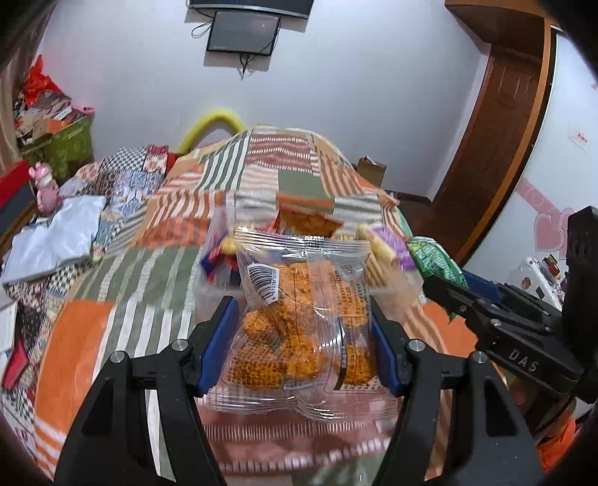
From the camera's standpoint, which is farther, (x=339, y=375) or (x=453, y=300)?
(x=453, y=300)

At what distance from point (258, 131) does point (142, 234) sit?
0.486 metres

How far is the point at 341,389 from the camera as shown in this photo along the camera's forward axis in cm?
8.7

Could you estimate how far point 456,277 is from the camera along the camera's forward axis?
0.151 meters

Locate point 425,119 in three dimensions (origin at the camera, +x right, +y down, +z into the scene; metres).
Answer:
(1.106, -1.071, 1.589)

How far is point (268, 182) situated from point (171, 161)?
596mm

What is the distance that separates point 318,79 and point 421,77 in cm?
89.4

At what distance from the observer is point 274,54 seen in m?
1.076

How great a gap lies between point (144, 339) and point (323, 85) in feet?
5.358

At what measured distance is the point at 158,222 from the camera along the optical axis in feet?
1.225

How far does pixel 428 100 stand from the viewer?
1.461 meters

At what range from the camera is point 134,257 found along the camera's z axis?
0.889 feet

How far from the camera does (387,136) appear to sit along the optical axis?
5.438 ft

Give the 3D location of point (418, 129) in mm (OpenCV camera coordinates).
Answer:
(1040, -985, 1648)

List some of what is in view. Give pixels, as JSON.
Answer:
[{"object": "clear plastic box", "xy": [213, 292]}, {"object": "pink toy", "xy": [47, 187]}, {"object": "wooden door", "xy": [497, 150]}]

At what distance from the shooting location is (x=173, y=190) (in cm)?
45.8

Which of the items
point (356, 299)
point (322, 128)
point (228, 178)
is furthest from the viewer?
point (322, 128)

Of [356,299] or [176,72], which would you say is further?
[176,72]
